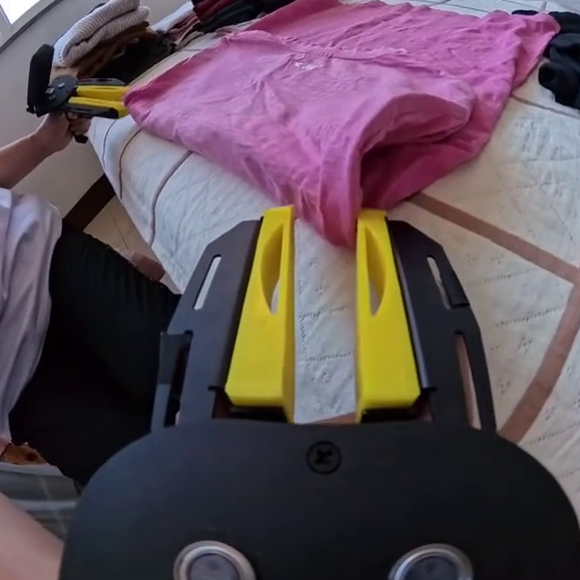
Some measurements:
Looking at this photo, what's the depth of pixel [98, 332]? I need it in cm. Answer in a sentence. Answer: From where the picture was taken, pixel [98, 332] is about 32.1 centimeters away.
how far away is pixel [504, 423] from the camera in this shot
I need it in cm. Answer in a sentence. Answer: The depth of pixel [504, 423] is 10.3 centimeters.
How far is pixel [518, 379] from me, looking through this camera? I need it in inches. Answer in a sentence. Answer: Pixel [518, 379] sits 4.2 inches from the camera.
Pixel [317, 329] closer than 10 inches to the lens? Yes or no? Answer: yes
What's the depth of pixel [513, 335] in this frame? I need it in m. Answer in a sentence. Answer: From where the picture was taken, pixel [513, 335] is about 0.114 meters away.
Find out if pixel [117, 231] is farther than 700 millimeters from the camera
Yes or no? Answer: yes
